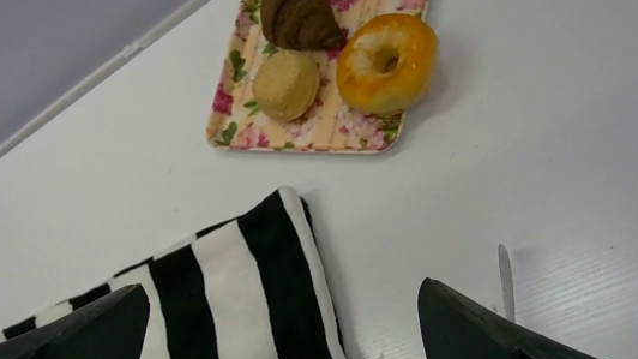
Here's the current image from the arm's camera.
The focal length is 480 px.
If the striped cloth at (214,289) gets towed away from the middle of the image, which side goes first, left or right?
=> left
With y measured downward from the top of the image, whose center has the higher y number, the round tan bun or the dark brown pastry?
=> the round tan bun
